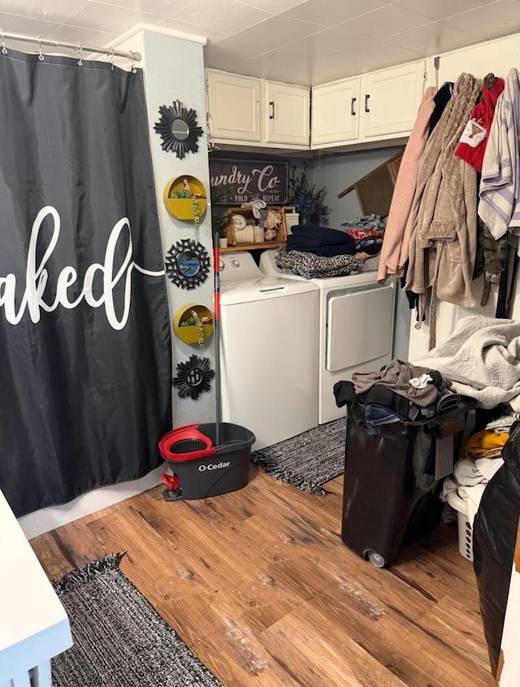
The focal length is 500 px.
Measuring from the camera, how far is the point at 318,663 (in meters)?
1.56

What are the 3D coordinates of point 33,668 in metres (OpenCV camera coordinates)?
(-0.32, 0.47, 0.71)

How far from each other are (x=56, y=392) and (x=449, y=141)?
1949 millimetres

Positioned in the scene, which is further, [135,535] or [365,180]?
[365,180]

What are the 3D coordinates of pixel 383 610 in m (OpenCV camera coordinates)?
(0.44, 0.94, 1.75)

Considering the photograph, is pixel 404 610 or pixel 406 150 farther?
pixel 406 150

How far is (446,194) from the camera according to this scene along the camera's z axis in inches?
82.3

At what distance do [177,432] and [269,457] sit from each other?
1.94 feet

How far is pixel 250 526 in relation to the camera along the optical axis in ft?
7.32

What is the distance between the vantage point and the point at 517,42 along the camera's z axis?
7.03 feet

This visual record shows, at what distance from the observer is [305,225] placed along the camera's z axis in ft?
10.4

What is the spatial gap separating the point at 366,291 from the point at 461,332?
1145mm

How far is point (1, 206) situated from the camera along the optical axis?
1849 millimetres

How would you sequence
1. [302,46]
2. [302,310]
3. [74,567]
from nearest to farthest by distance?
[74,567], [302,46], [302,310]

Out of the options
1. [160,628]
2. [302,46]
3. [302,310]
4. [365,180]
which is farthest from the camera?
[365,180]

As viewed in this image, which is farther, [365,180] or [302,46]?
[365,180]

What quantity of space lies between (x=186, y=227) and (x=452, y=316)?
53.4 inches

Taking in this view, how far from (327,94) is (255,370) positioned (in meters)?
1.74

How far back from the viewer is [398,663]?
61.2 inches

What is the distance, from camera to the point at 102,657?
1.59 m

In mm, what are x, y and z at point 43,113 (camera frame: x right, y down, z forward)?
(-823, -874, 1898)

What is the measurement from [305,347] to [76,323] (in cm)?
132

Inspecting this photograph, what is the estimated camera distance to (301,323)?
2.85 meters
